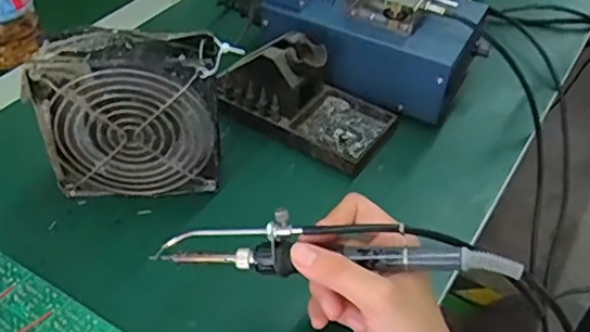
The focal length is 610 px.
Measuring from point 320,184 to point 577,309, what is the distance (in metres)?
0.997

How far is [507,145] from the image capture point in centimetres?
59.0

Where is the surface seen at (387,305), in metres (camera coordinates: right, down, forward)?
(0.048, 0.073, 0.320)

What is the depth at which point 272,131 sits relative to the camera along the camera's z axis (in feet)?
1.690

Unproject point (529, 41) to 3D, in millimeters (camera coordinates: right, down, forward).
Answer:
(241, -127, 628)

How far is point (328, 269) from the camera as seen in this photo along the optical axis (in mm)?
336

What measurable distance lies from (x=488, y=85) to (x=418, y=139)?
9.6 cm

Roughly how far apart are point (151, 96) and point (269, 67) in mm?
122

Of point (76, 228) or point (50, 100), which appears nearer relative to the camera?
point (50, 100)

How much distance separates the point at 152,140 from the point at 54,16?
2.370 feet

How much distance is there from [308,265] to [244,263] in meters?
0.044

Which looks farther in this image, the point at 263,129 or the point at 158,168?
the point at 263,129

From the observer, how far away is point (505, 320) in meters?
1.263

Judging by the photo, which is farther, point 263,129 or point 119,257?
point 263,129

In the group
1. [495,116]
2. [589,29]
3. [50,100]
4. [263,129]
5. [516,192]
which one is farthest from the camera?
[516,192]

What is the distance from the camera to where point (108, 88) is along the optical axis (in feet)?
1.307

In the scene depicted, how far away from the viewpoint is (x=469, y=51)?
22.20 inches

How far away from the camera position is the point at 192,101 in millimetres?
413

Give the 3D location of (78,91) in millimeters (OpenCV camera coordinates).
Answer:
(-141, -48, 398)

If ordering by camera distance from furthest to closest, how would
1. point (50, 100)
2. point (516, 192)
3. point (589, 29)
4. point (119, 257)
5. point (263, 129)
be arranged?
point (516, 192) → point (589, 29) → point (263, 129) → point (119, 257) → point (50, 100)

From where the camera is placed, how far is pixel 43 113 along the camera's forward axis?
407 mm

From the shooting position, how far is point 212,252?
373 millimetres

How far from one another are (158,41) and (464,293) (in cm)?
107.5
